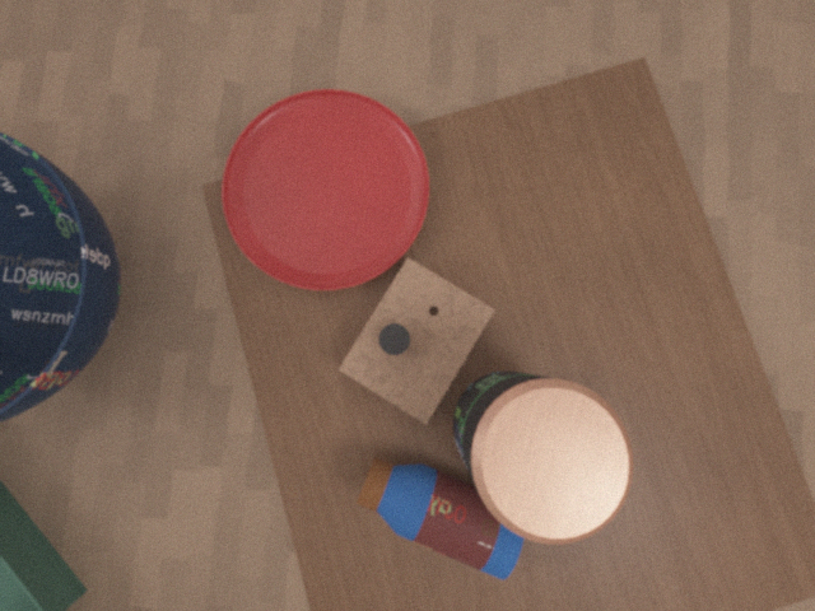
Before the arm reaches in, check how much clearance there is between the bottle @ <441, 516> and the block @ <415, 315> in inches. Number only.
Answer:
1.0
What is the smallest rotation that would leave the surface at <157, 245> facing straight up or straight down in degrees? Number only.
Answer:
0
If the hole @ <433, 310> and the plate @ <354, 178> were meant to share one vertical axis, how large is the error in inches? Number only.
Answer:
4.6
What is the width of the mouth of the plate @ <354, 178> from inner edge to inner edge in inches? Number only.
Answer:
5.7
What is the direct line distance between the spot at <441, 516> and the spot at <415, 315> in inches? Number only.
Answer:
4.8
